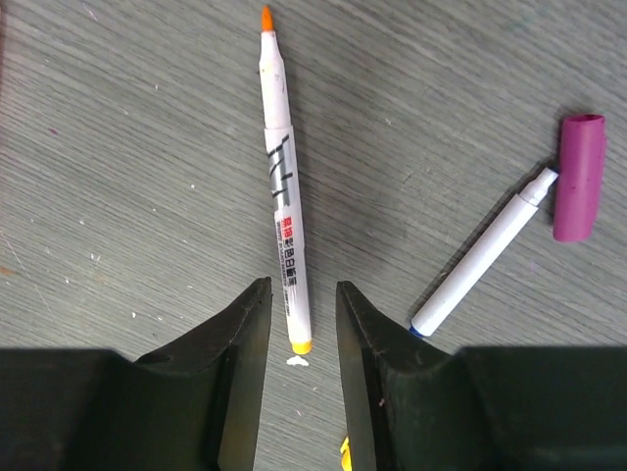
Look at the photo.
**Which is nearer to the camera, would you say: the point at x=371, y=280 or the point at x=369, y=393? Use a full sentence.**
Between the point at x=371, y=280 and the point at x=369, y=393, the one closer to the camera is the point at x=369, y=393.

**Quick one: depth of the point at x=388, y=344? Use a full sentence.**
The camera sees the point at x=388, y=344 at a depth of 8.2cm.

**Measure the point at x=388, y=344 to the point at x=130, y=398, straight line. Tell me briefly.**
Straight-line distance, the point at x=388, y=344 to the point at x=130, y=398: 5.5cm.

